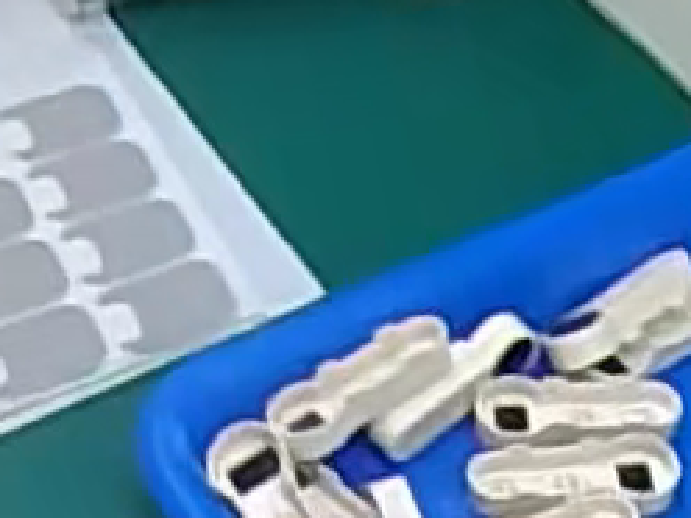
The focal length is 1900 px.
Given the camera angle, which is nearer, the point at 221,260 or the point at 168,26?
the point at 221,260

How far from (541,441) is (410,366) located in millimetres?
37

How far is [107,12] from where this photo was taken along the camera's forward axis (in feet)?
1.959

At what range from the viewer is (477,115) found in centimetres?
60.5

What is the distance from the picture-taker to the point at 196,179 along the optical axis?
541 mm

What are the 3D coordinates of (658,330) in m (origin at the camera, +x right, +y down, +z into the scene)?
(0.082, 0.018, 0.495)

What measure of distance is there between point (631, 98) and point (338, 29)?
0.312 feet

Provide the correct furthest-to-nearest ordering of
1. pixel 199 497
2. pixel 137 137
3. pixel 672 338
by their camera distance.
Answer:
pixel 137 137 > pixel 672 338 > pixel 199 497

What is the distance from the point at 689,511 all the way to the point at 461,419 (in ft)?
0.200

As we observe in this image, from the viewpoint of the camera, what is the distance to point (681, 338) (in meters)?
0.497

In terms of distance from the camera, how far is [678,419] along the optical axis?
0.477 meters

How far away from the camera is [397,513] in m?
0.450

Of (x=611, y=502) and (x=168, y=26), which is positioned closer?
(x=611, y=502)

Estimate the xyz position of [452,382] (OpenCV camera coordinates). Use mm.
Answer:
(27, 31, 473)

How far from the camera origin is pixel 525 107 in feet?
1.967

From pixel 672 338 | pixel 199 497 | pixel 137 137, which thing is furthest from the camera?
pixel 137 137

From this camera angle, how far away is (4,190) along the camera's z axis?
537mm

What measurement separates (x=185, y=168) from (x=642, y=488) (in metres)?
0.165

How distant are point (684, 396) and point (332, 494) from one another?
98 millimetres

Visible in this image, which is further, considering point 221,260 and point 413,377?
point 221,260

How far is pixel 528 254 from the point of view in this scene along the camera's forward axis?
497 millimetres

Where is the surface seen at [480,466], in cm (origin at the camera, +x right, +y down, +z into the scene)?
(3.3, 5.0, 46.5)

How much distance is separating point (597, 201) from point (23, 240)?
15.7 centimetres
